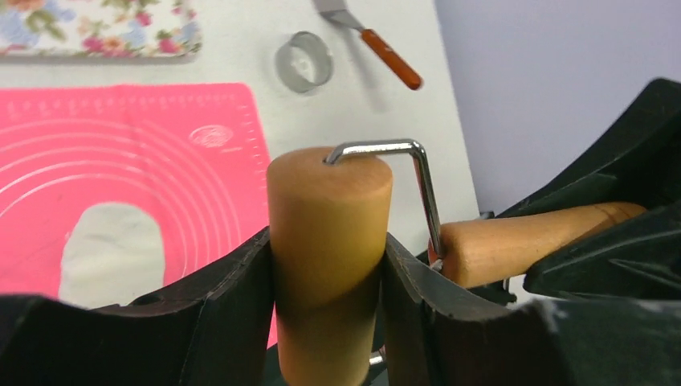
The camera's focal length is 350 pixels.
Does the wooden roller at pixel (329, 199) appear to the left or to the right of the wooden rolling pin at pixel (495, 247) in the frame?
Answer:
left
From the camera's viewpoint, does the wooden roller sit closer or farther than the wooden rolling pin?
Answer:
closer
